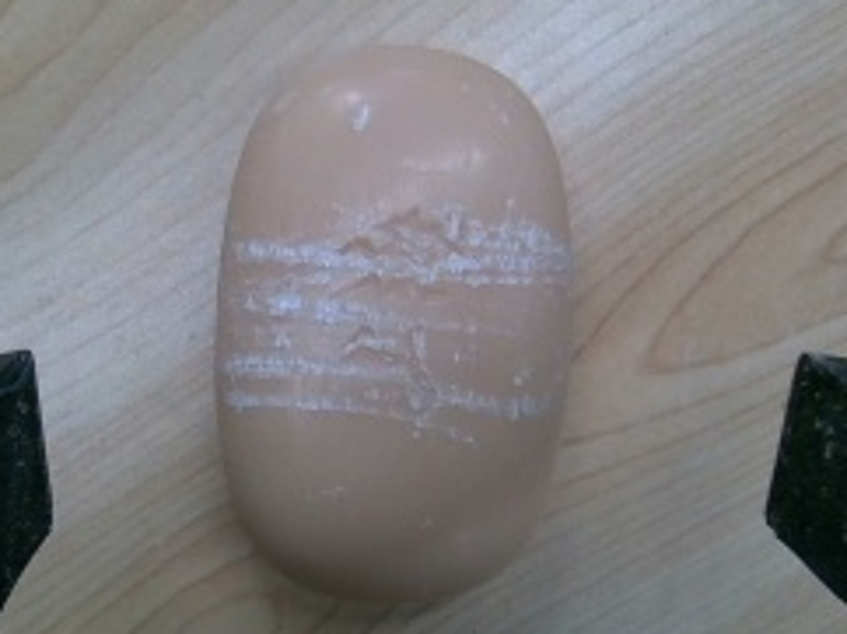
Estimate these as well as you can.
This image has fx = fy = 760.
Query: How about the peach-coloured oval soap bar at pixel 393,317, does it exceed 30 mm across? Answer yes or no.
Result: Yes.
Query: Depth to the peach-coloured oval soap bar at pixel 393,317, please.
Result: 11.7 cm.
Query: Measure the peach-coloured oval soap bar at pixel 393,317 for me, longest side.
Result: 9.0 cm.
